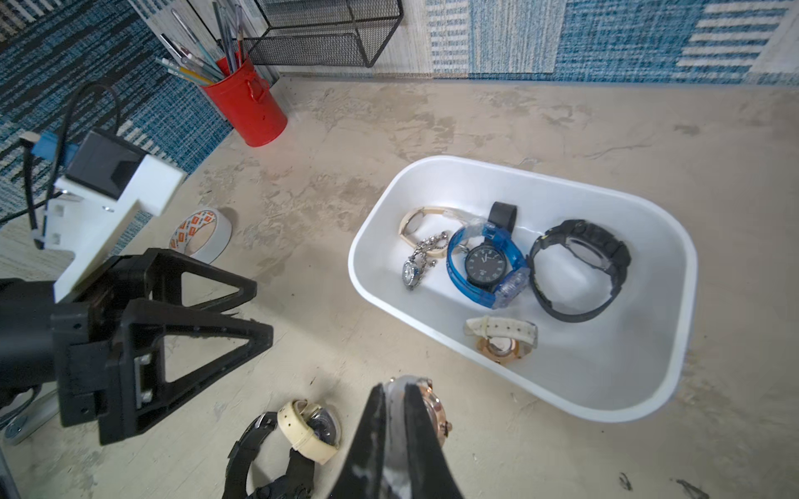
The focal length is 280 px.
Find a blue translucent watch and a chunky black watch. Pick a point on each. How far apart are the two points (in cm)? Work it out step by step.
Blue translucent watch: at (509, 288), depth ≈ 24.1 cm
Chunky black watch: at (586, 240), depth ≈ 23.1 cm
Offset across the image ≈ 7.1 cm
Depth offset = 24.1 - 23.1 = 1.0 cm
Straight-line distance = √(offset across the image² + depth offset²) = √(7.1² + 1.0²) = 7.2 cm
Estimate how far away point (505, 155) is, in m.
0.367
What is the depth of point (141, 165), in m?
0.167
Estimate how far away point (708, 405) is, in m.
0.201
